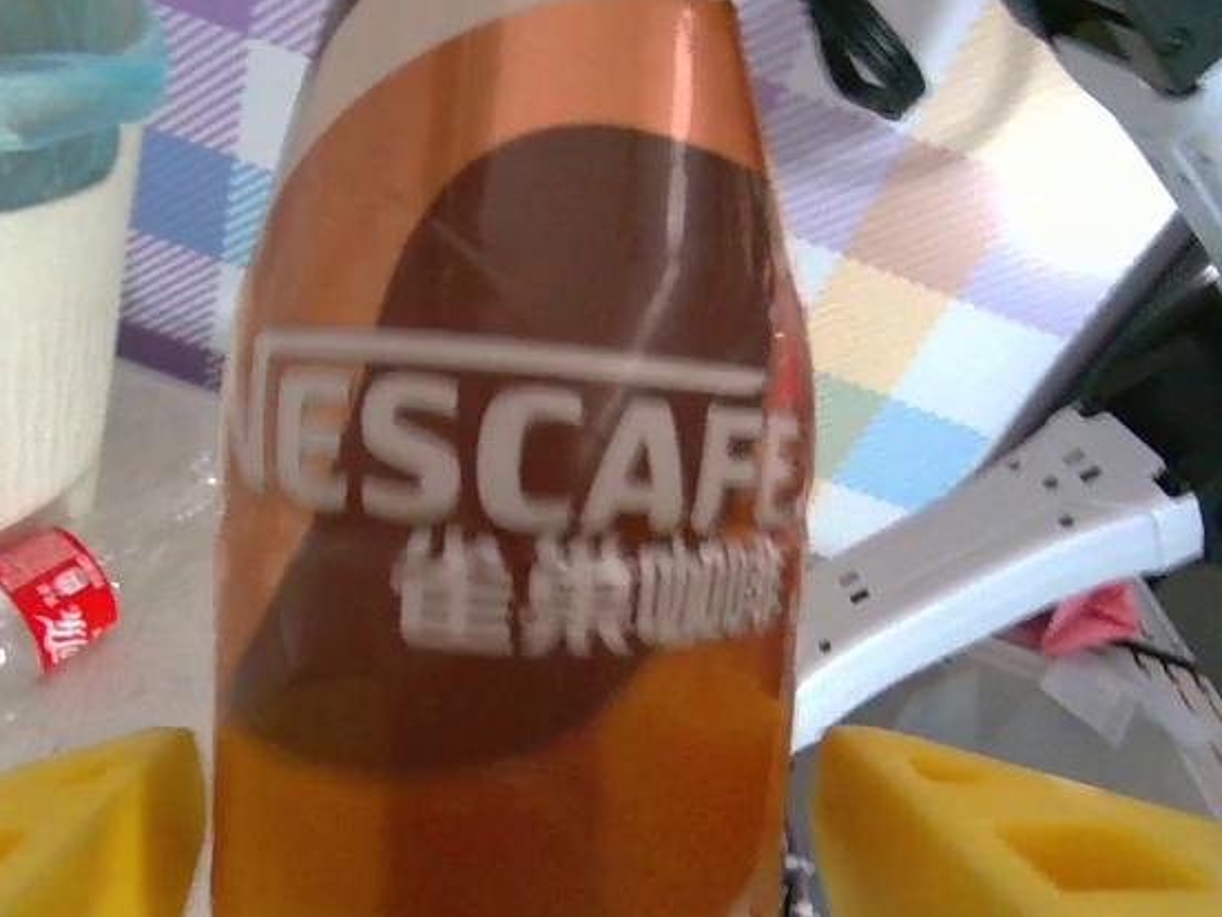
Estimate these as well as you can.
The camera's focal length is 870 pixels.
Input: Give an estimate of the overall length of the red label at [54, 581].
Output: 6.2 cm
